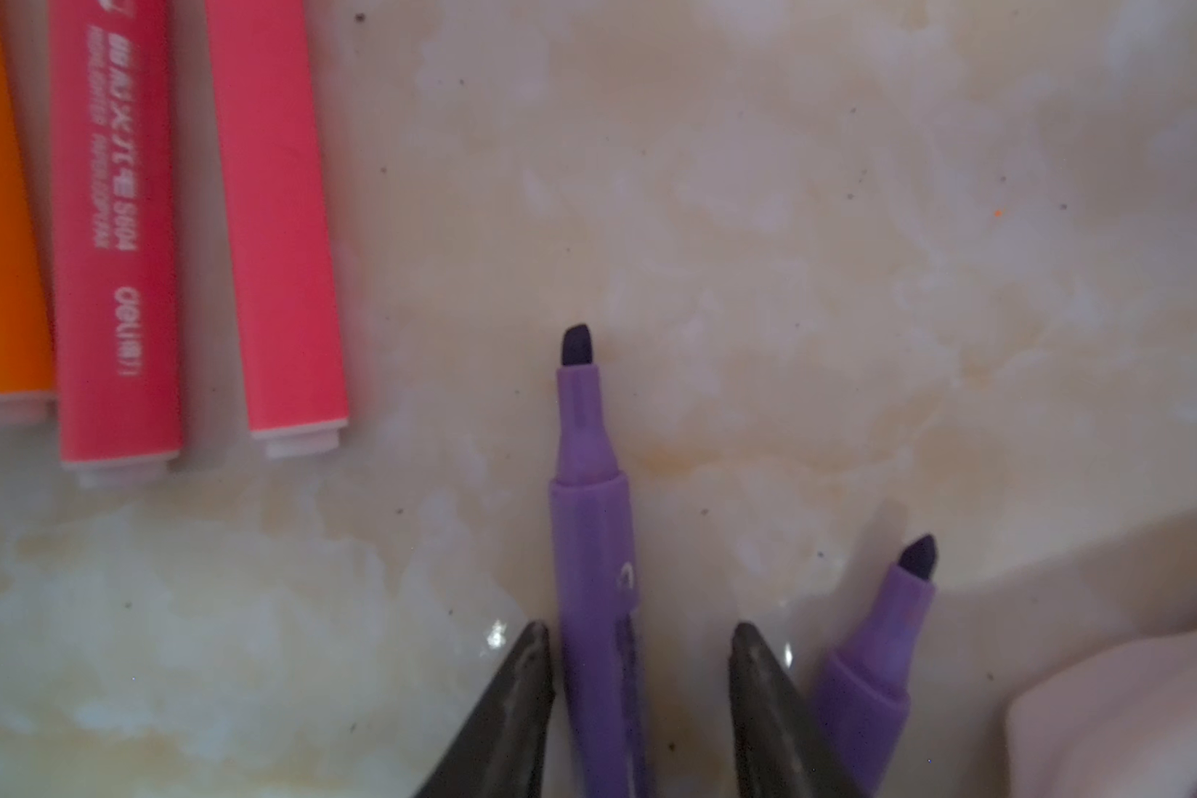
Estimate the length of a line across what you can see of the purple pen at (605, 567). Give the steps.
True span ≈ 1.4 cm
Edges: (555, 571), (634, 565)
Apparent span = sqrt((634 - 555)^2 + (571 - 565)^2) = 79 px
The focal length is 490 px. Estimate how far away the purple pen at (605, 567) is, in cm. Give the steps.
Depth = focal length * true span / apparent span = 490 * 1.4 / 79 = 8.7 cm
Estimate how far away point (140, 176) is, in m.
0.091
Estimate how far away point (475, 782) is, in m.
0.062
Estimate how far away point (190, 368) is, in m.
0.098
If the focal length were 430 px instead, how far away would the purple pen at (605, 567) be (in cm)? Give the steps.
Depth = focal length * true span / apparent span = 430 * 1.4 / 79 = 7.6 cm
